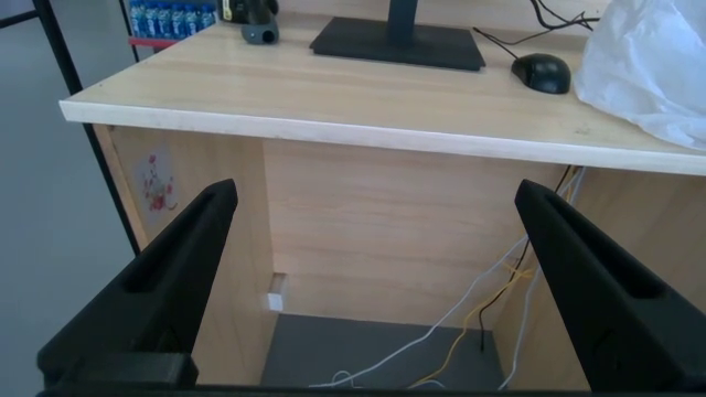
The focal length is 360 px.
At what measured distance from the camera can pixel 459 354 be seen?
1117 mm

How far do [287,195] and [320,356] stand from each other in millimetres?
540

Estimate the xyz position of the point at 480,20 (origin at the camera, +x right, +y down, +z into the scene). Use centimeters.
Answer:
(23.9, -33.5, 64.6)

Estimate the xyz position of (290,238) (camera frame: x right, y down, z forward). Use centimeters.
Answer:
(-16.7, 10.1, 98.7)

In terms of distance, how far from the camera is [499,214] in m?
0.91

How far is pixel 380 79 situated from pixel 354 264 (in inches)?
28.10

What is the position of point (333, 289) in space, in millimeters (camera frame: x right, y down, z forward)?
(-53, 272, 1111)

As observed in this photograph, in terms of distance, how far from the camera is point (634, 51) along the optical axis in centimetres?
33.6

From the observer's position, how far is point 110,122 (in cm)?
31.7

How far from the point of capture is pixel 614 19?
368 mm

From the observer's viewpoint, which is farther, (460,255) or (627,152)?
(460,255)

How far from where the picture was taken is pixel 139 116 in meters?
0.31

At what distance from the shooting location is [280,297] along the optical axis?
3.410 ft

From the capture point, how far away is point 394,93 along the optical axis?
0.38 meters

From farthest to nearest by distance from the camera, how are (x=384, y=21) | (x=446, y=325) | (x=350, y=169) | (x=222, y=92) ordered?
(x=446, y=325)
(x=350, y=169)
(x=384, y=21)
(x=222, y=92)

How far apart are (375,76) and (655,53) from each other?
269 millimetres

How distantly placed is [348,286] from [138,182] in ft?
2.65

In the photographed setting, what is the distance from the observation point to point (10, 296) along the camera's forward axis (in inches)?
51.03

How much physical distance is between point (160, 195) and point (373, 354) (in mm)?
897

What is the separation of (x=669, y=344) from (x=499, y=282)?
1069 mm

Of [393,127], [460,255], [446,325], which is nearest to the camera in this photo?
[393,127]

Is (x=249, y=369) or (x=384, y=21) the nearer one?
(x=384, y=21)

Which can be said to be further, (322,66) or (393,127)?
(322,66)
